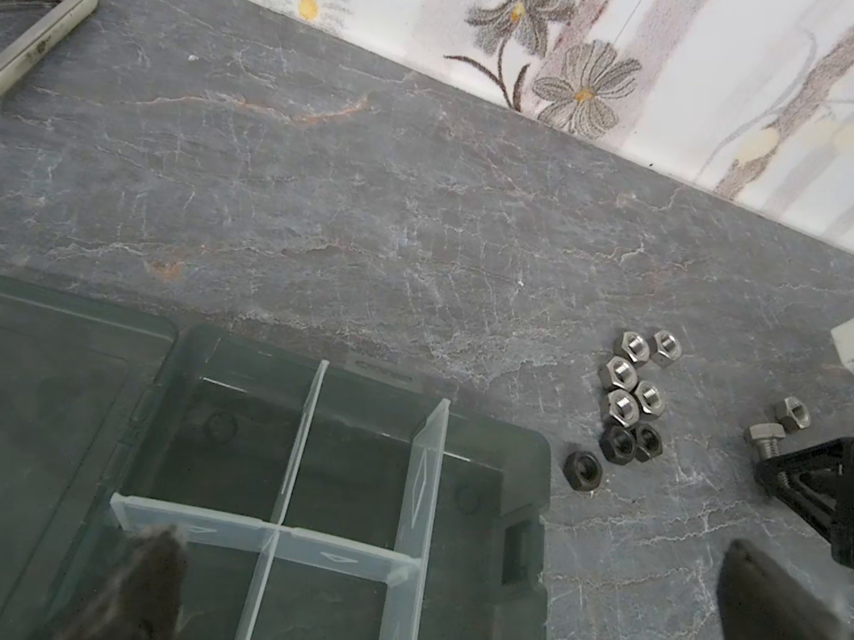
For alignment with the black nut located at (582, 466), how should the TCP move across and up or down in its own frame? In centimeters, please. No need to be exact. Right by 9 centimeters, down by 18 centimeters
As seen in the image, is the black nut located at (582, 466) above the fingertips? Yes
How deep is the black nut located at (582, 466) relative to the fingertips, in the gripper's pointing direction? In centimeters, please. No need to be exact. 19 centimeters
